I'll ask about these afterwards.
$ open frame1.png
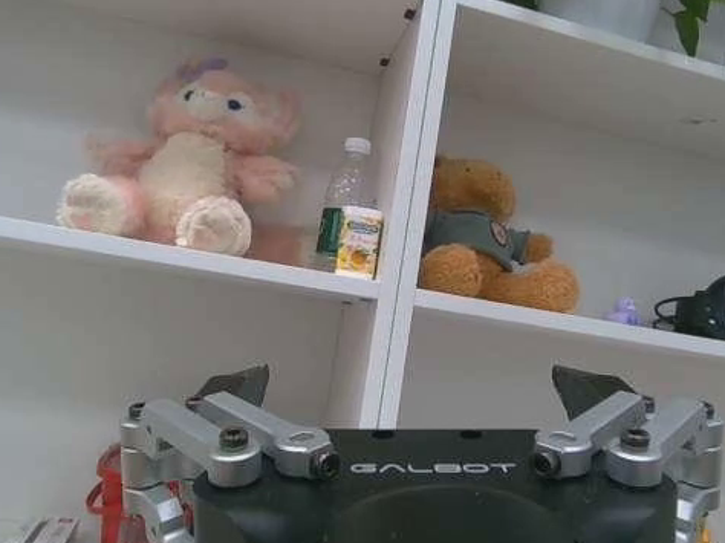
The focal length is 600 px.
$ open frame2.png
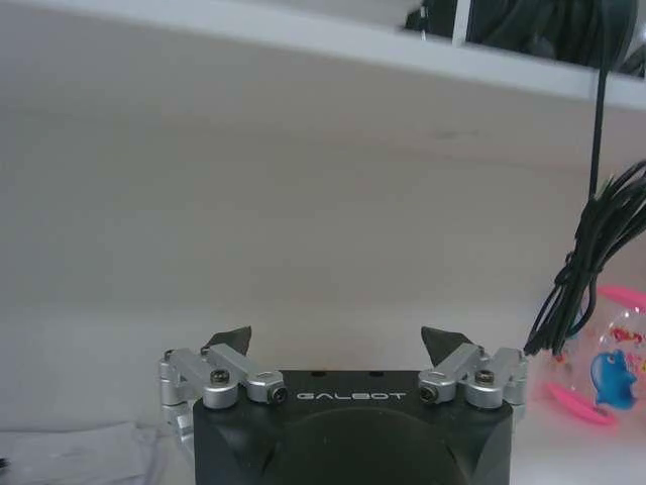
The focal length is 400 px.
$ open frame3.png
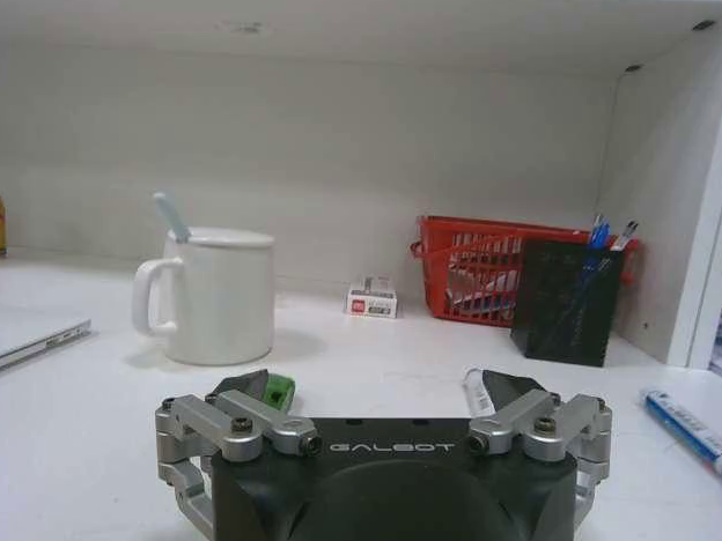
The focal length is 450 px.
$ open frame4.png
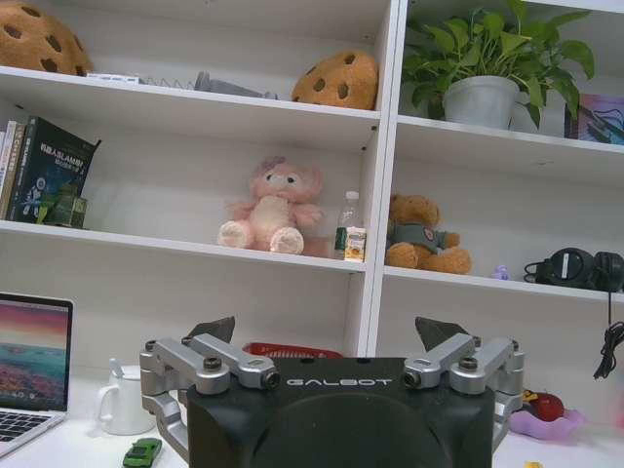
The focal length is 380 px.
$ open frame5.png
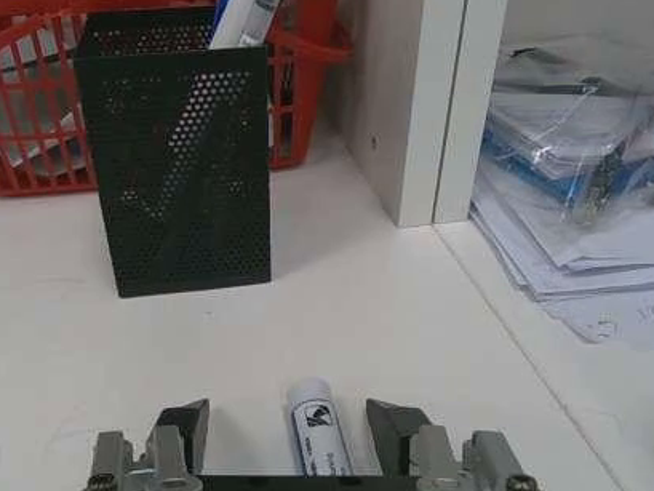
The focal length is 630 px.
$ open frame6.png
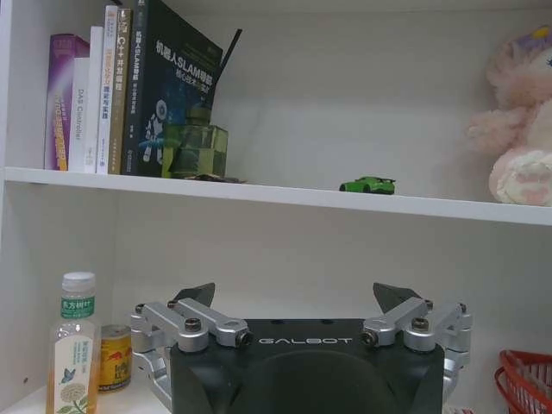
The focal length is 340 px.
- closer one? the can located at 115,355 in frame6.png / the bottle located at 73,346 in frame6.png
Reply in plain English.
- The bottle is in front.
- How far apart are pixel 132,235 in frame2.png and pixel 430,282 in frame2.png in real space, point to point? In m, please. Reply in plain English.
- My estimate is 0.362 meters.
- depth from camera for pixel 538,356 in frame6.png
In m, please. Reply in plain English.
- 0.534 meters, roughly.
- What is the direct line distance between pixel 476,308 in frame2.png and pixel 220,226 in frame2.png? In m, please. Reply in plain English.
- I get 0.357 meters.
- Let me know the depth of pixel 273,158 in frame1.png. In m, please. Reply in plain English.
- 0.726 meters.
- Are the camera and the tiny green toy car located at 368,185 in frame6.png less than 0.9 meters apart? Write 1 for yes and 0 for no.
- 1
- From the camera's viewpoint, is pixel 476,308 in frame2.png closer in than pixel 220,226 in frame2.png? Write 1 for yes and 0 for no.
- 0
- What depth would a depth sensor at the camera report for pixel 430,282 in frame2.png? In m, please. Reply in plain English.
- The depth is 0.516 meters.
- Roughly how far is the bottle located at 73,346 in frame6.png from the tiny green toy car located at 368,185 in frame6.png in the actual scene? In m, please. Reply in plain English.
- approx 0.438 meters
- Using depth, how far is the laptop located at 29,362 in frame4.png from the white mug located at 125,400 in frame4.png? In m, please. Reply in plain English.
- Best guess: 0.186 meters.
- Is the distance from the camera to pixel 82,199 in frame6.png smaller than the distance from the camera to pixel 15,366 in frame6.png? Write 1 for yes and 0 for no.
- 0
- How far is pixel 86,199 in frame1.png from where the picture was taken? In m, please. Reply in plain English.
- I'd estimate 0.602 meters.
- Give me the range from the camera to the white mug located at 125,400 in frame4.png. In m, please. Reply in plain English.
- 0.634 meters from the camera.
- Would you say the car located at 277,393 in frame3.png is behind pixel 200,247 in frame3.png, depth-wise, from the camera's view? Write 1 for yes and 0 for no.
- 0
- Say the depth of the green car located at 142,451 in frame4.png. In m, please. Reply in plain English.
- Depth: 0.543 meters.
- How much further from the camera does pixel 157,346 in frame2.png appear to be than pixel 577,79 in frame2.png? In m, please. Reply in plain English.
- Just about 0.191 meters.
